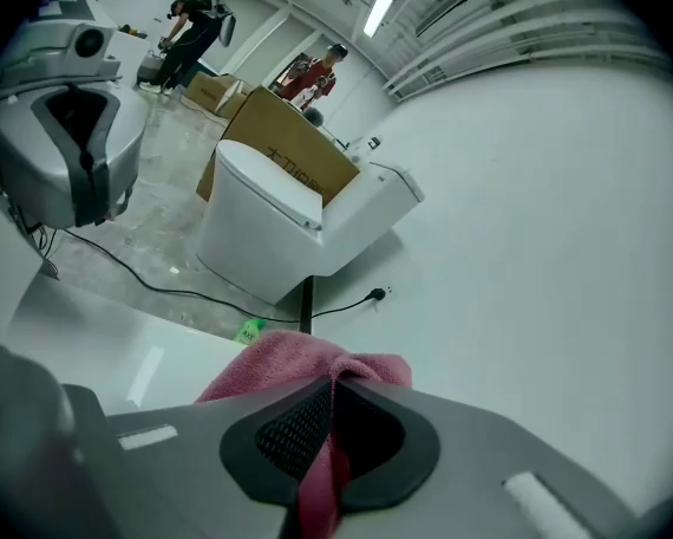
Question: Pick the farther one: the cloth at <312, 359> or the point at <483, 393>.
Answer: the point at <483, 393>

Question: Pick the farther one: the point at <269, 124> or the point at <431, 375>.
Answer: the point at <269, 124>

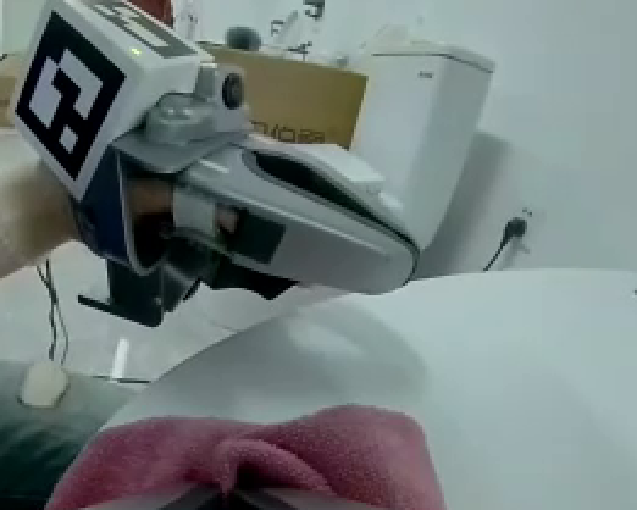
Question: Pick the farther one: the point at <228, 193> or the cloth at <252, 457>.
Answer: the point at <228, 193>

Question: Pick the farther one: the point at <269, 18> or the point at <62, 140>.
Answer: the point at <269, 18>

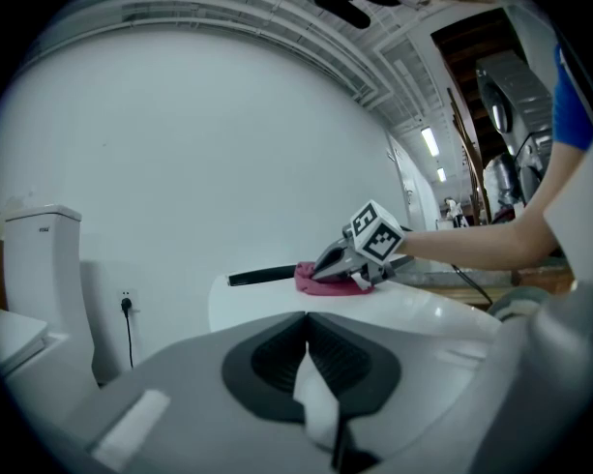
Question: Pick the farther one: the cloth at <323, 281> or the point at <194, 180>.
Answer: the point at <194, 180>

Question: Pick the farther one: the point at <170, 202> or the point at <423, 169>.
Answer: the point at <423, 169>

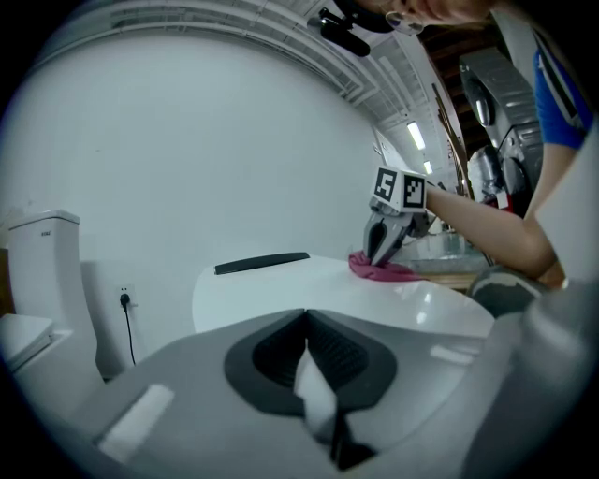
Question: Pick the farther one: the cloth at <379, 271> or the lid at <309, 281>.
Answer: the lid

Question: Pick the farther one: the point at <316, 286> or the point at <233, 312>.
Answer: the point at <316, 286>

